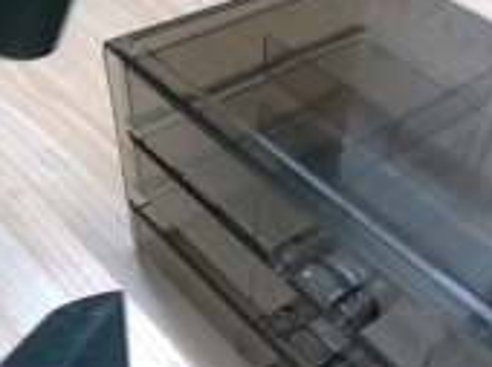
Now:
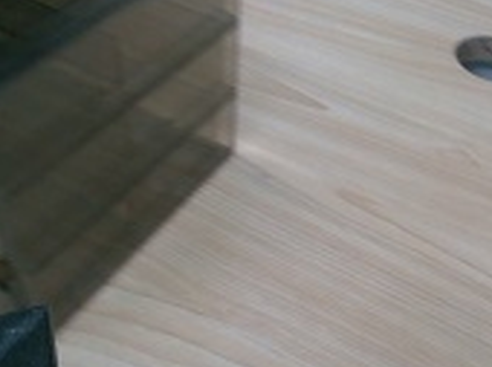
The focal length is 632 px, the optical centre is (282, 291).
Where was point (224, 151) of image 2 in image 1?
out of view
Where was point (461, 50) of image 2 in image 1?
out of view
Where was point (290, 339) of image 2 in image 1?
out of view
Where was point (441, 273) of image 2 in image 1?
out of view
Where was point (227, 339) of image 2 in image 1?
out of view
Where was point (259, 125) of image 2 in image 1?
out of view
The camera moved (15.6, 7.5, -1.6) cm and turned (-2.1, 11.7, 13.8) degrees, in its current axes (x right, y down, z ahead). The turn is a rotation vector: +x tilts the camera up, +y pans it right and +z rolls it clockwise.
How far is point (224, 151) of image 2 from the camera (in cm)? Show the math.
In image 1: out of view, so can't triangulate
Depth by eye: about 29.5 cm
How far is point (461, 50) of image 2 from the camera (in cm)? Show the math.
In image 1: out of view, so can't triangulate
Depth by eye: about 37.6 cm
